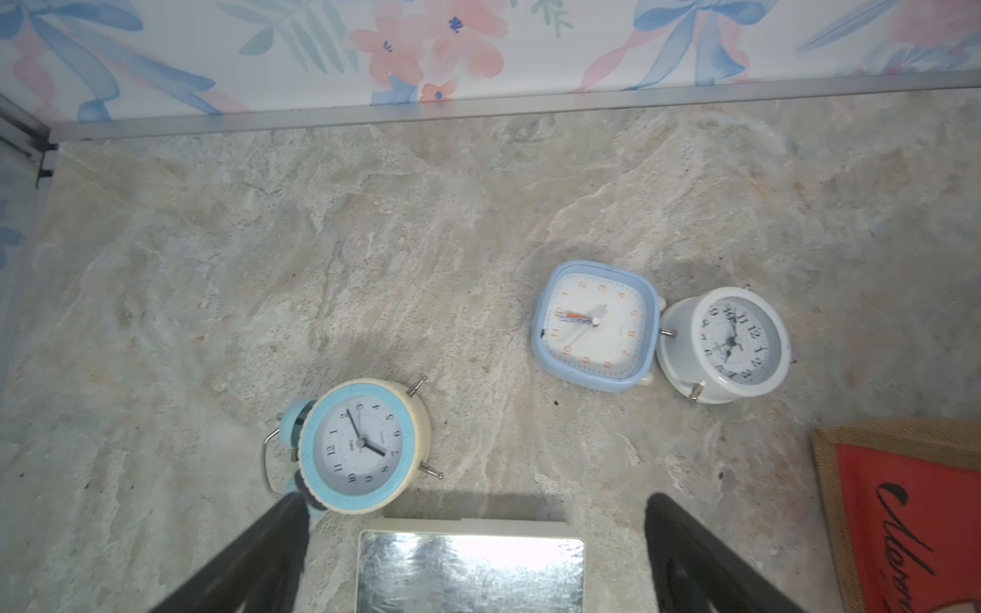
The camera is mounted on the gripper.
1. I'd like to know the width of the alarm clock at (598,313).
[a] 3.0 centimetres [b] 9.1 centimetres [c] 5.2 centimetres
[b]
